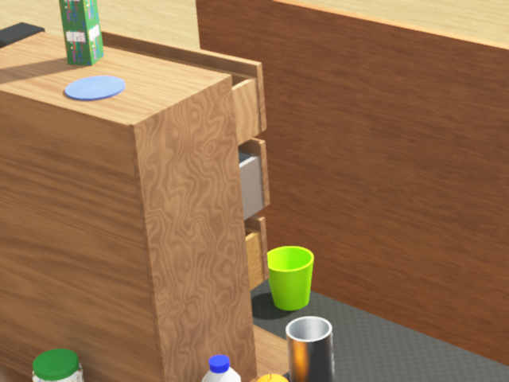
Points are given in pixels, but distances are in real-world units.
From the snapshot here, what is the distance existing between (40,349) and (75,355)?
0.128 meters

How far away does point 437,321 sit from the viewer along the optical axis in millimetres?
2463

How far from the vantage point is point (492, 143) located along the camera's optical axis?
87.08 inches

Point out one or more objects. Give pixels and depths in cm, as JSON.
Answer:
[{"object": "jar", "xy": [57, 367], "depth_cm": 197.8}, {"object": "mug", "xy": [310, 350], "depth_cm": 201.4}]

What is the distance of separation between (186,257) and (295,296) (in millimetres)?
421

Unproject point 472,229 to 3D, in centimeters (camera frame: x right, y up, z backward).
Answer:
(38.8, -6.9, -231.6)

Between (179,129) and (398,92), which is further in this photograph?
(398,92)

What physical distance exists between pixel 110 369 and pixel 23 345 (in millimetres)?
208

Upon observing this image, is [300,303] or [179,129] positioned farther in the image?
[300,303]

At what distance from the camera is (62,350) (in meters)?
2.019

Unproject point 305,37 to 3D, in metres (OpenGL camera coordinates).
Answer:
(0.094, 0.286, -2.415)

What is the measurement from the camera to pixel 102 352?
78.76 inches

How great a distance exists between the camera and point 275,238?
2689mm

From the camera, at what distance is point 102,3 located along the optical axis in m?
6.291

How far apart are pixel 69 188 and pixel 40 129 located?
0.095 m

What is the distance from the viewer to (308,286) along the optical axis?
7.500 feet

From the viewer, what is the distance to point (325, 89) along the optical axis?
2.430 metres

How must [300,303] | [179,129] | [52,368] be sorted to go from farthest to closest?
[300,303] → [52,368] → [179,129]
